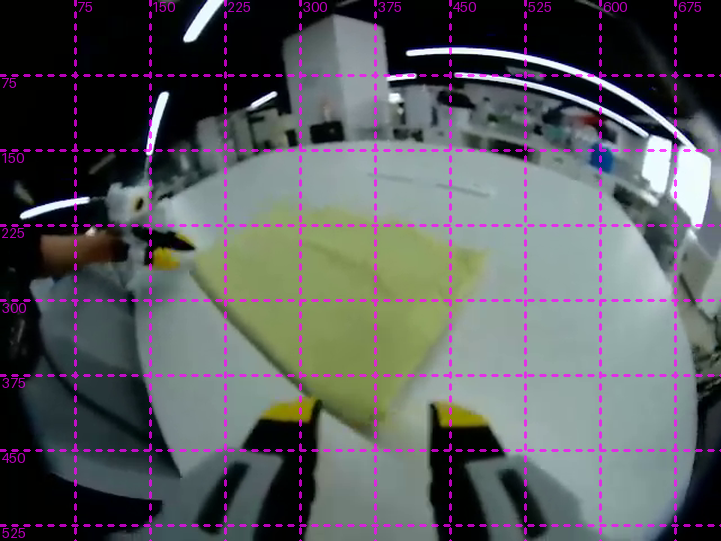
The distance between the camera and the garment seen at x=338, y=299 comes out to 8.6 inches.
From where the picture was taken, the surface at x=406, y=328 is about 7.3 inches away.
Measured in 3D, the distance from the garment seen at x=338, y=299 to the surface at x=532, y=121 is 253.9 inches.
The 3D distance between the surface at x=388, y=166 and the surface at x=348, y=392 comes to 24.0 inches.
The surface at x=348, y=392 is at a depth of 5.9 inches.
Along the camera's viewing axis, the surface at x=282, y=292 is 9.2 inches out.
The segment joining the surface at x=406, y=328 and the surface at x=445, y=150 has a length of 34.4 inches.
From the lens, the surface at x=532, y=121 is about 136.0 inches away.
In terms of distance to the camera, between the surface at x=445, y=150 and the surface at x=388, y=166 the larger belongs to the surface at x=445, y=150.
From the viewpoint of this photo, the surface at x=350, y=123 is 90.9 inches away.
